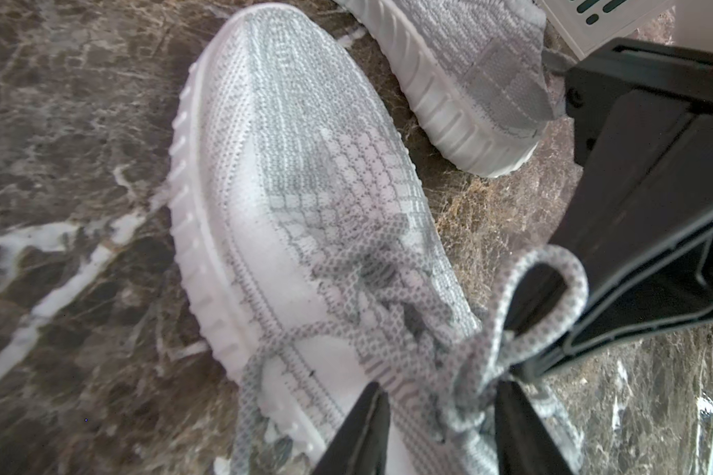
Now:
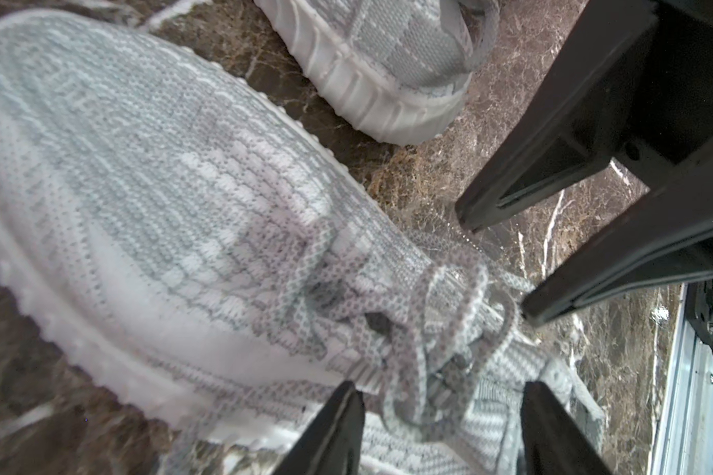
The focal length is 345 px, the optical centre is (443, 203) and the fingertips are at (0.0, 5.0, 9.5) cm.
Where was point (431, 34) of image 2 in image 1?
[531, 87]
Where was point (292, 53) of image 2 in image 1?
[405, 91]
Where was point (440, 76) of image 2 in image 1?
[531, 121]
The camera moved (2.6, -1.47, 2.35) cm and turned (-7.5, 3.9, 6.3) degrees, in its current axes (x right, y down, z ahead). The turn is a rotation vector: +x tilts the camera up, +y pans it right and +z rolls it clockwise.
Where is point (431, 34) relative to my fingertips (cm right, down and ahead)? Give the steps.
Match in image 1: (531, 87)
Lens distortion: small
With the camera's turn undone = (531, 87) rotated by (7.5, -3.9, -6.3) degrees = (494, 28)
Parallax in x = 494 − 431 = 63 px
Pixels from centre = 494 − 443 = 51 px
Depth = (focal length × move right − pixels from centre × move ahead) ÷ parallax = (345 × 2.6 − 51 × 2.35) ÷ 63 = (897 − 119.85) ÷ 63 = 777.15 ÷ 63 = 12.3 cm
Right of the camera ≈ -0.4 cm
Down from the camera ≈ -5.6 cm
From the fingertips = (right, down, depth) − fingertips = (-0.4, -5.6, 12.3) − (0.0, 5.0, 9.5) = (-0.4, -10.6, 2.8) cm
Between the fingers? no
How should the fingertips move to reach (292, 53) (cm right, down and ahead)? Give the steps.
Match in image 1: (405, 91)
Lens distortion: small
With the camera's turn undone = (405, 91) rotated by (7.5, -3.9, -6.3) degrees = (363, 44)
Parallax in x = 363 − 292 = 71 px
Pixels from centre = 363 − 443 = -80 px
Depth = (focal length × move right − pixels from centre × move ahead) ÷ parallax = (345 × 2.6 − (-80) × 2.35) ÷ 71 = (897 − (-188)) ÷ 71 = 1085 ÷ 71 = 15.3 cm
Right of the camera ≈ -6.6 cm
Down from the camera ≈ -6.2 cm
From the fingertips = (right, down, depth) − fingertips = (-6.6, -6.2, 15.3) − (0.0, 5.0, 9.5) = (-6.6, -11.2, 5.8) cm
Between the fingers? no
